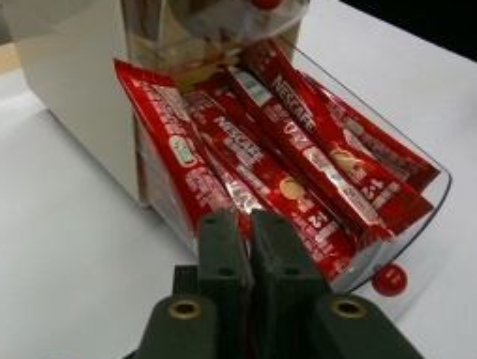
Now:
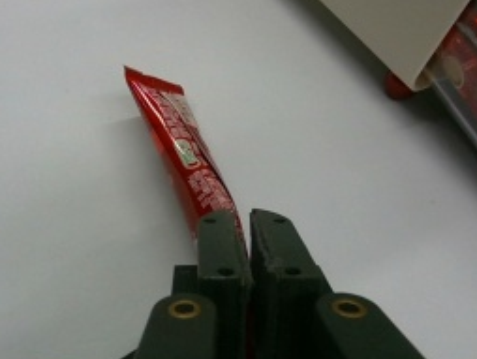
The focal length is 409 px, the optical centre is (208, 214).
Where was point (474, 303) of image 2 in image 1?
hidden
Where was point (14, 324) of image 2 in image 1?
out of view
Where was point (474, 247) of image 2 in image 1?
hidden
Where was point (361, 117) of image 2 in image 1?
[120, 229]
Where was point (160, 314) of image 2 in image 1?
on the gripper
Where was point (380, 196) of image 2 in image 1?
[126, 292]
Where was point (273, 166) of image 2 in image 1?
[46, 290]
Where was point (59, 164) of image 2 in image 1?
out of view
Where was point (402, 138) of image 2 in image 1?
[150, 238]
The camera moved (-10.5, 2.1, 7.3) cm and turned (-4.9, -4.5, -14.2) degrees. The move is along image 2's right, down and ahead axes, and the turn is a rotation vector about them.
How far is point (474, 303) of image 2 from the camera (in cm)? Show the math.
In image 1: hidden, so can't triangulate
Estimated depth ~ 14.3 cm
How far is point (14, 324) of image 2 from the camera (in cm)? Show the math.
In image 1: out of view, so can't triangulate
Estimated depth ~ 11.9 cm
